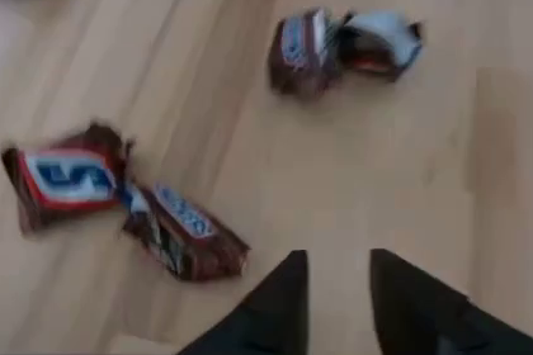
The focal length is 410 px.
Input: Drawing a vertical divider line midway between the brown candy bar near (x=302, y=62) and the small dark brown candy near (x=201, y=251), which side of it is the brown candy bar near (x=302, y=62) on, left or right?
Output: right
Input: Seen from the reverse side of a transparent slide of this photo, which side of the brown candy bar near (x=302, y=62) is the small dark brown candy near (x=201, y=251) on: right or left?
Output: right
